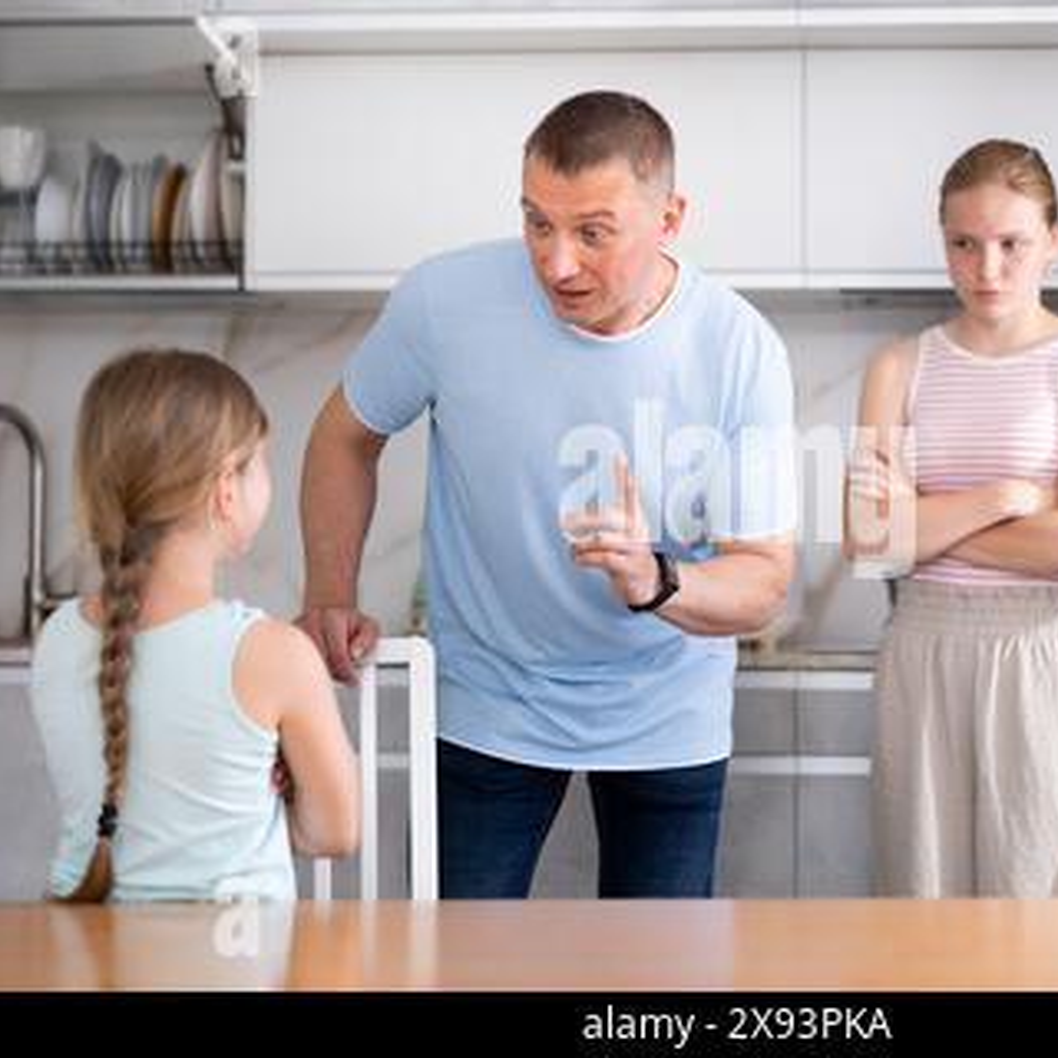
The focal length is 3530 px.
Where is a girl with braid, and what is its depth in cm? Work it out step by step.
Position in the image: (180, 662)
Edge pixels: (153, 352), (206, 894)
Size in the image = √((206 - 153)² + (894 - 352)²) = 545 px
Physical size ≈ 70.9 cm
Depth = focal length · physical size / size in the image = 3530 · 70.9 / 545 = 459.2 cm
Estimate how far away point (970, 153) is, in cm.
566.6
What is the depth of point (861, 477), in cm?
558.6
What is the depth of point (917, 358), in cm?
548.8
